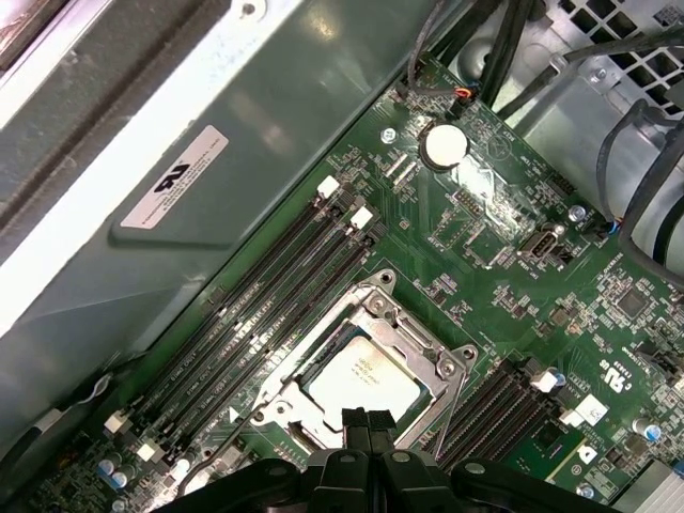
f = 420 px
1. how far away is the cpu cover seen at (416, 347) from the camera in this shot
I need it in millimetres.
204 millimetres
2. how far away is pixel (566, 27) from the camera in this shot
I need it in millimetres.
215 millimetres
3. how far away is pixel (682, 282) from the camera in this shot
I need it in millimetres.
204 millimetres
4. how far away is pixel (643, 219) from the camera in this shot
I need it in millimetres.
220 millimetres
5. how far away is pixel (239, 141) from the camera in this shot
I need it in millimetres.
112 millimetres
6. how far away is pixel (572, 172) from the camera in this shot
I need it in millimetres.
220 millimetres
